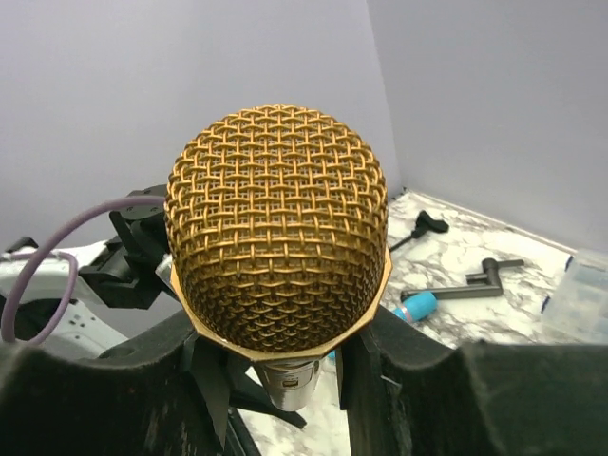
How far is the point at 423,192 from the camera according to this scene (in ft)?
3.57

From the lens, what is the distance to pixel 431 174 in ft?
3.34

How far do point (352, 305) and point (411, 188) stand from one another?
1.10 meters

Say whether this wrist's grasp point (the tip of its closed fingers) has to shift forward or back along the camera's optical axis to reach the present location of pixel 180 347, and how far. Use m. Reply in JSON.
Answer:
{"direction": "back", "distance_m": 0.073}

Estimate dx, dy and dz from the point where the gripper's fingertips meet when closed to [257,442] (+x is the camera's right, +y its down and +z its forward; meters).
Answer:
(-0.078, 0.342, 0.483)

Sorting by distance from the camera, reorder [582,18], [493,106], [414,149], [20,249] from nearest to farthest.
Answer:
[20,249] < [582,18] < [493,106] < [414,149]

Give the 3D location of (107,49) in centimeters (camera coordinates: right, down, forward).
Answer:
(-34.4, -31.2, 63.5)

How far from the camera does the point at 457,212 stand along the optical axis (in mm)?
962

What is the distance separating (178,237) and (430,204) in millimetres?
1020

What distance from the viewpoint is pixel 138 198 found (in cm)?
34.8

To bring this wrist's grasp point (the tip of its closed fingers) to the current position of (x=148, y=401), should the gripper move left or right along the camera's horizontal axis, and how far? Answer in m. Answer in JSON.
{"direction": "left", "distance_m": 0.017}

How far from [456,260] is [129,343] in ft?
2.74

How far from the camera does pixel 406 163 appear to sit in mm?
1085

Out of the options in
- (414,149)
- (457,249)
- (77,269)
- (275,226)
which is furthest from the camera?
(414,149)

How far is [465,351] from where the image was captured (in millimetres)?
33

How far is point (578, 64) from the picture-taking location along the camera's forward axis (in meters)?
0.59

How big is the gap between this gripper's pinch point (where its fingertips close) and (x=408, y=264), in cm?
75.6

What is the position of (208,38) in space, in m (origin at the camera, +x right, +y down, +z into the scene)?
(-0.190, -0.372, 0.715)

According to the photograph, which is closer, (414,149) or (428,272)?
(428,272)

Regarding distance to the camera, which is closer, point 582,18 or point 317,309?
point 317,309

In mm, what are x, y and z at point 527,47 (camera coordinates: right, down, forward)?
(384, -320, 639)

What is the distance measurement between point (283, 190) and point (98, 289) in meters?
0.40

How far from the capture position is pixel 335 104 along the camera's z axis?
92.7cm

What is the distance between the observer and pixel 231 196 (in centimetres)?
6.8

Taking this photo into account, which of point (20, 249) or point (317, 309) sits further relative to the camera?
point (20, 249)

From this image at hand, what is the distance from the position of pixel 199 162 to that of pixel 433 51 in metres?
0.87
